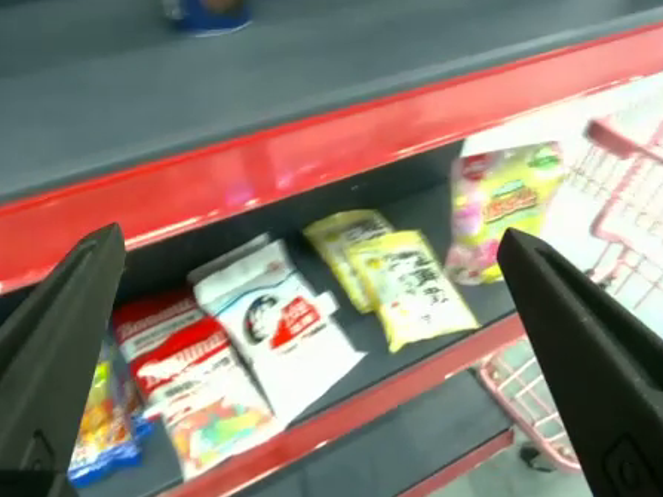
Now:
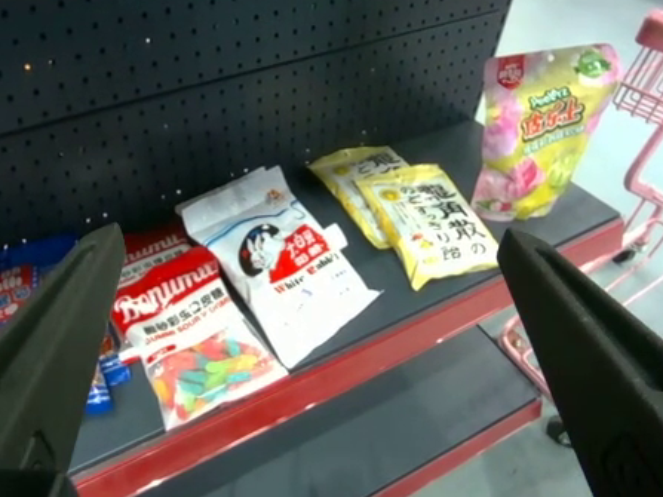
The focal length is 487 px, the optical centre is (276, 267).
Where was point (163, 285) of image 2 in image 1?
[179, 353]
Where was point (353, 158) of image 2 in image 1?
[343, 223]
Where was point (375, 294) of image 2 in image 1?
[361, 355]
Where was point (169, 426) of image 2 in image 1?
[186, 476]
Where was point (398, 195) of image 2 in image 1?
[380, 263]
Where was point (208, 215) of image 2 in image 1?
[217, 287]
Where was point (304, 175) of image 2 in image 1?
[299, 240]
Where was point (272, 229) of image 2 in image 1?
[270, 300]
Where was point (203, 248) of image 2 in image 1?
[213, 318]
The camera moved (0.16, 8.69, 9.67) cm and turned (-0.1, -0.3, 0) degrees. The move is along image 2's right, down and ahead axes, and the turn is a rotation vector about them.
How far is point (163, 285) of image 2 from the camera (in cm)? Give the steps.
Match in image 1: (179, 353)
Lens distortion: small
Corrected for the turn = (179, 353) rotated by (0.1, 0.3, 0) degrees = (182, 352)
Parallax in y = 352 - 285 = 67 px
Pixels from centre = 352 - 267 = 85 px
Depth = (focal length * move down - pixels from centre * move ahead) / parallax = (487 * 8.69 - 85 * 9.67) / 67 = (4232.03 - 821.95) / 67 = 3410.08 / 67 = 50.9 cm
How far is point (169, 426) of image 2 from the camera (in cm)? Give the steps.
Match in image 1: (186, 476)
Lens distortion: small
Corrected for the turn = (186, 476) rotated by (0.1, 0.3, 0) degrees = (189, 475)
Parallax in y = 475 - 426 = 49 px
Pixels from centre = 475 - 267 = 208 px
Depth = (focal length * move down - pixels from centre * move ahead) / parallax = (487 * 8.69 - 208 * 9.67) / 49 = (4232.03 - 2011.36) / 49 = 2220.67 / 49 = 45.3 cm
